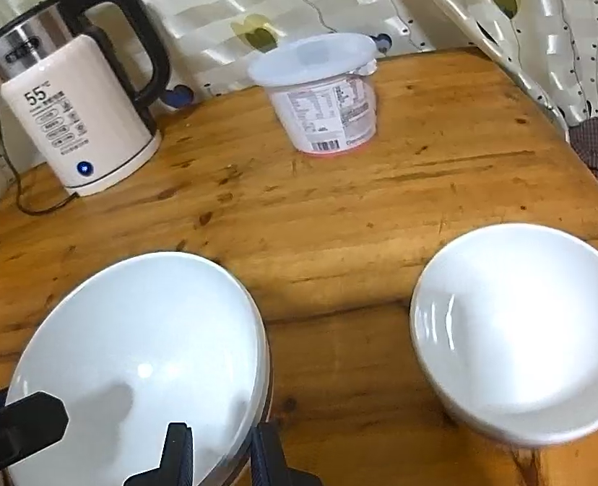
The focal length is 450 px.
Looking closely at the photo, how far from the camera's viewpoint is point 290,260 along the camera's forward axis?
1.065 feet

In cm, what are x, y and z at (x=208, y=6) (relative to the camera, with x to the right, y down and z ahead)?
(-10.7, -33.4, 54.7)

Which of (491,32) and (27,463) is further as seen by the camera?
(491,32)

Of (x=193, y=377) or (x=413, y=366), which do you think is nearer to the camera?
(x=193, y=377)

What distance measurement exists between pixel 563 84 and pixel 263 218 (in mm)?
538

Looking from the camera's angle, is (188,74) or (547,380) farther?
(188,74)

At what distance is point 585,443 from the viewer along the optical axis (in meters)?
0.177

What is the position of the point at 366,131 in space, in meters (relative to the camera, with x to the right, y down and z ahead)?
(0.065, -0.105, 0.406)

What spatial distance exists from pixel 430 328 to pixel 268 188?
244 millimetres

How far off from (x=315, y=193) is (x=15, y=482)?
12.26 inches

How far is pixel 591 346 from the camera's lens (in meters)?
0.182

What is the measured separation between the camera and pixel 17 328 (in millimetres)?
356

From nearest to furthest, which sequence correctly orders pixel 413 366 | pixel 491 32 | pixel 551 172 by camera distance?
pixel 413 366
pixel 551 172
pixel 491 32

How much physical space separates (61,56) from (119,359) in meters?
0.392

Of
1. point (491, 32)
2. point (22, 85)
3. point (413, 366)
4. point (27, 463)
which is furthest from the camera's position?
point (491, 32)

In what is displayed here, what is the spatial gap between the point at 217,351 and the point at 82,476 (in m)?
0.075

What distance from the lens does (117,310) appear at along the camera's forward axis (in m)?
0.171

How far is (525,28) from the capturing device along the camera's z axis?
1.751ft

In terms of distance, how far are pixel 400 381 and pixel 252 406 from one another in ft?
0.453

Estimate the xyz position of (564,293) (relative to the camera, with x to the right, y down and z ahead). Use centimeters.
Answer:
(13.6, 1.9, 19.6)

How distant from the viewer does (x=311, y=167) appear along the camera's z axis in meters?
0.408

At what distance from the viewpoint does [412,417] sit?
0.216m

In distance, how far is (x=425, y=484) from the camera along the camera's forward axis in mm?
187
